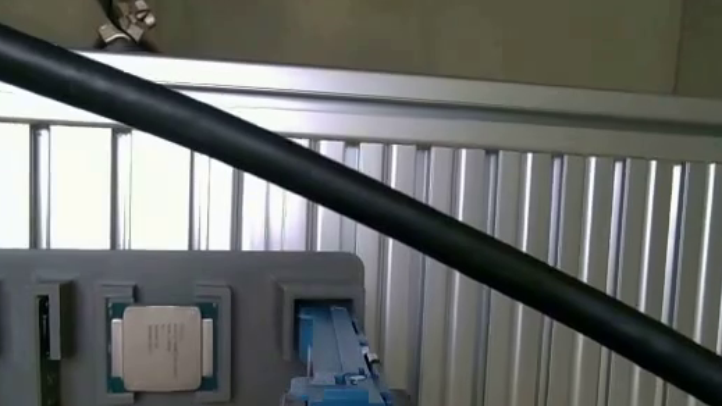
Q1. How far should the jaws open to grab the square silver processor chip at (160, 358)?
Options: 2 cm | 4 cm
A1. 4 cm

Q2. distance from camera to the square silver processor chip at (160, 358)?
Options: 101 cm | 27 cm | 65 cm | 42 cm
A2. 27 cm

